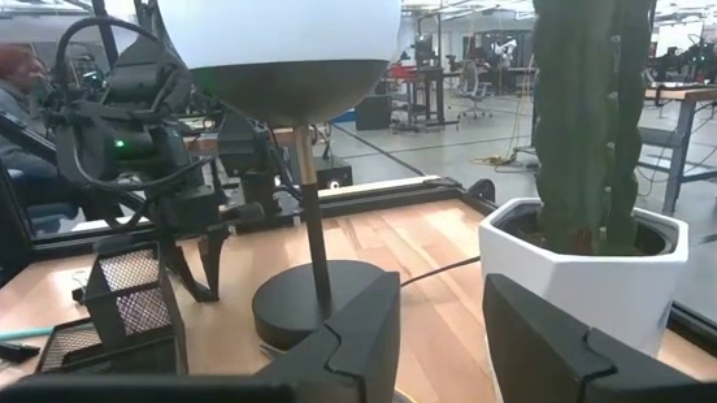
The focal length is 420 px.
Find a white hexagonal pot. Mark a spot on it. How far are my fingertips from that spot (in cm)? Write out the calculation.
Where the fingertips would meet: at (444, 305), depth ≈ 10.9 cm
White hexagonal pot: at (613, 291), depth ≈ 25.1 cm
Ahead = object depth - fingertip depth = 25.1 - 10.9 = 14.2 cm
Right of the fingertips ≈ 11.6 cm
Down from the fingertips ≈ 1.6 cm
Distance = sqrt(ahead^2 + right^2 + down^2) = sqrt(14.2^2 + 11.6^2 + 1.6^2) = 18.4 cm
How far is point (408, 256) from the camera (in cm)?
59.9
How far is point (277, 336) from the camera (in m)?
0.403
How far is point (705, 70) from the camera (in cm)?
303.1
